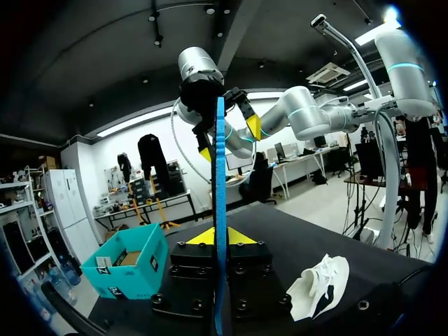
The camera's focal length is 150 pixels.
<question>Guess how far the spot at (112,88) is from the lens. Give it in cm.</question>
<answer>215.0 cm</answer>
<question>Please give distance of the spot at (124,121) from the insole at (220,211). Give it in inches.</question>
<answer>131.5 in</answer>
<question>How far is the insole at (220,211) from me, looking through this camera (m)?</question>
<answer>0.074 m</answer>
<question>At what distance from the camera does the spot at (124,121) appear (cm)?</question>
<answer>248.1 cm</answer>
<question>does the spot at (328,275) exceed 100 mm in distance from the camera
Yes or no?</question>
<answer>Yes</answer>
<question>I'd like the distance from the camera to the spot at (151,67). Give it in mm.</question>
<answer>2124 mm</answer>
